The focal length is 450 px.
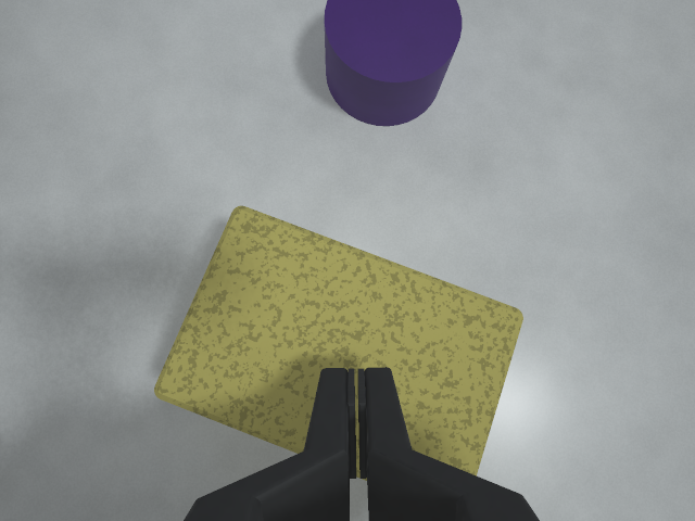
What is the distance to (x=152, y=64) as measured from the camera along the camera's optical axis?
20.0 centimetres

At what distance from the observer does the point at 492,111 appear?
0.201 meters

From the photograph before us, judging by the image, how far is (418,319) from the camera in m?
0.144

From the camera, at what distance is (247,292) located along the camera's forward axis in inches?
5.66

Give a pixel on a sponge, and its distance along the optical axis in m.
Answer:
(336, 316), 0.143 m

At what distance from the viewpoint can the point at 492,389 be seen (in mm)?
140

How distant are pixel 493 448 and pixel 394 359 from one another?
6.9cm

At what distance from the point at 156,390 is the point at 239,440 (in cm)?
4.9

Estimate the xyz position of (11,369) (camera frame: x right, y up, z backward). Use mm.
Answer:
(-131, -43, -175)

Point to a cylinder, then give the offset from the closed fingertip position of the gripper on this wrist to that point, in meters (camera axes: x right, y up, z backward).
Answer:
(389, 55), offset (0.013, 0.116, -0.042)

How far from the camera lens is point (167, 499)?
0.168m

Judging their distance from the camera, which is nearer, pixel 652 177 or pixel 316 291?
pixel 316 291

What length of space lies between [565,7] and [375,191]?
129 mm

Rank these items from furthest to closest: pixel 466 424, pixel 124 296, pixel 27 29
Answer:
pixel 27 29
pixel 124 296
pixel 466 424

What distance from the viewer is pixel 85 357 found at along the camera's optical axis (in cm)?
17.7

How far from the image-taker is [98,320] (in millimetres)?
180

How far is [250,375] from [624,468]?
150 millimetres

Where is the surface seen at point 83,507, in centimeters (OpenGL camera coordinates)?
(-9.8, -9.2, -16.7)

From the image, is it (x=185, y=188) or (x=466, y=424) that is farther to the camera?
(x=185, y=188)
